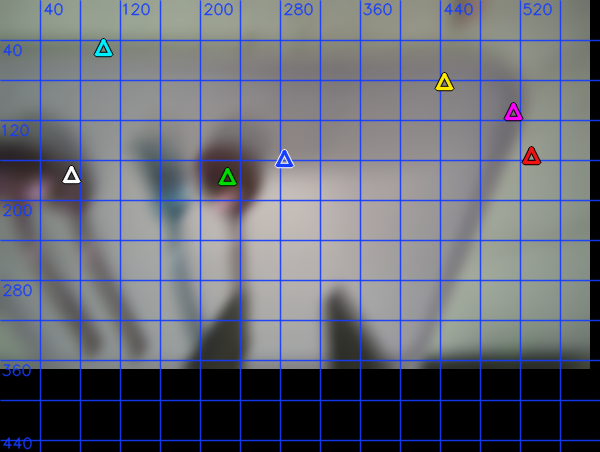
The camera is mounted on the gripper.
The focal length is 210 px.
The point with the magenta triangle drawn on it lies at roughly 13.4 centimetres from the camera.
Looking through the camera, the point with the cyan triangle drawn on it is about 11.4 centimetres away.
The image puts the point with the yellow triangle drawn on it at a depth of 12.7 centimetres.
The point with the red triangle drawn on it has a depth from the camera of 14.7 centimetres.
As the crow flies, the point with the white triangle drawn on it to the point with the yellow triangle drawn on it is 24.3 centimetres.
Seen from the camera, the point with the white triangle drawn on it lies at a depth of 13.4 centimetres.
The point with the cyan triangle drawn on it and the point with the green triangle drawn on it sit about 9.4 centimetres from each other.
